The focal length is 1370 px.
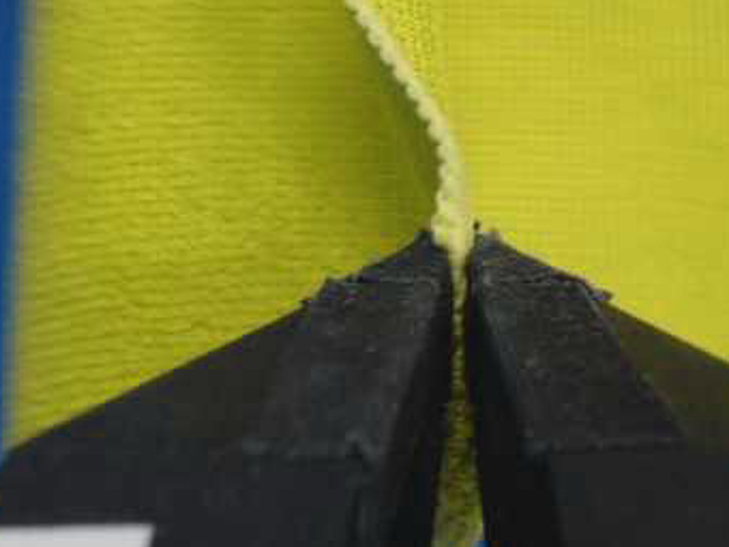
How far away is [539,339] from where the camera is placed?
0.111 meters

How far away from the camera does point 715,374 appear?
0.099m

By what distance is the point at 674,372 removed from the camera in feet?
0.326

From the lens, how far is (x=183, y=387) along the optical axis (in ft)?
0.315
